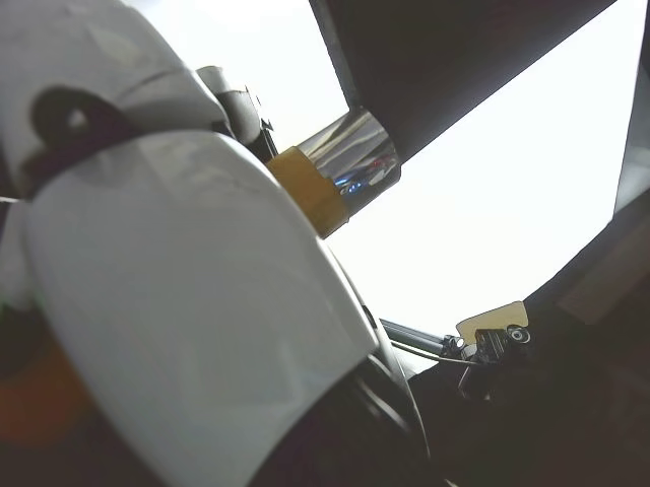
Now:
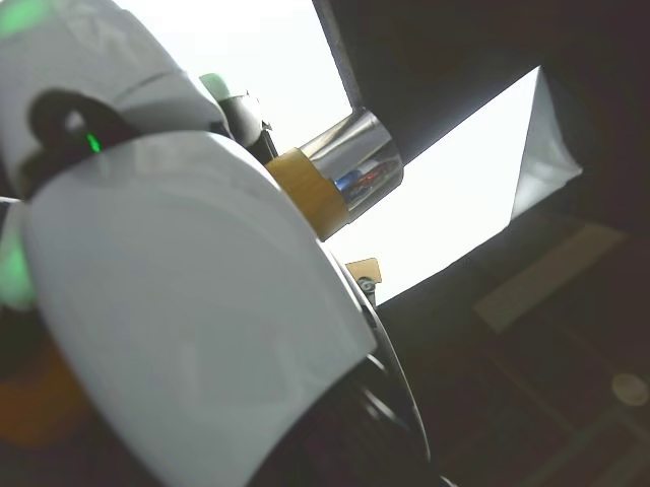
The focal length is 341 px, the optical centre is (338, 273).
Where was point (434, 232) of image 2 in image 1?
[535, 249]
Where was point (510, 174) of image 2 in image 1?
[611, 169]
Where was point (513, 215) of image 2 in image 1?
[616, 209]
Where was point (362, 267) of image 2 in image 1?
[506, 318]
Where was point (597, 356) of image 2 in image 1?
out of view
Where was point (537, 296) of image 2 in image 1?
[629, 280]
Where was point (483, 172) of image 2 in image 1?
[583, 176]
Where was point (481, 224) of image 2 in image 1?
[583, 228]
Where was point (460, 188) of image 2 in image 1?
[560, 198]
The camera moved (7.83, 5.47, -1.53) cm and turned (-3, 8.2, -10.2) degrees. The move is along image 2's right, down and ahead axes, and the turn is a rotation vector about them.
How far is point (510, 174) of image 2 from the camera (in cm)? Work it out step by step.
Same point in image 1: (611, 169)
Lens distortion: too large to triangulate
Depth: about 58.6 cm
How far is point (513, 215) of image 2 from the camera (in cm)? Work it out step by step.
Same point in image 1: (616, 209)
Lens distortion: too large to triangulate
Depth: about 67.5 cm
